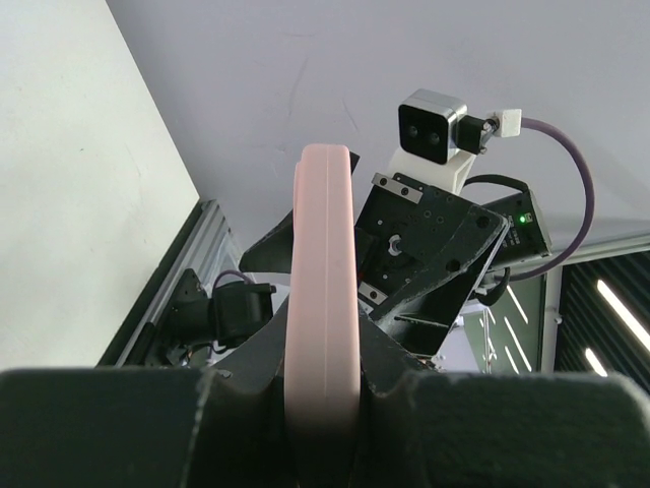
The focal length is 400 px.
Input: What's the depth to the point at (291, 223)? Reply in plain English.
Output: I'd estimate 274 millimetres.
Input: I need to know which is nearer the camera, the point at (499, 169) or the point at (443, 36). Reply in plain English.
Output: Closer: the point at (443, 36)
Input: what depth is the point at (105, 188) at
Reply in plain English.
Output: The depth is 487 millimetres.
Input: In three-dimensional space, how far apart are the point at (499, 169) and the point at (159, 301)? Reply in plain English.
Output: About 635 millimetres apart.
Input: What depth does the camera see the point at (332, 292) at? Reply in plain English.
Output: Its depth is about 84 millimetres.
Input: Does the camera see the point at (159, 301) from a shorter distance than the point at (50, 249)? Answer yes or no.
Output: no
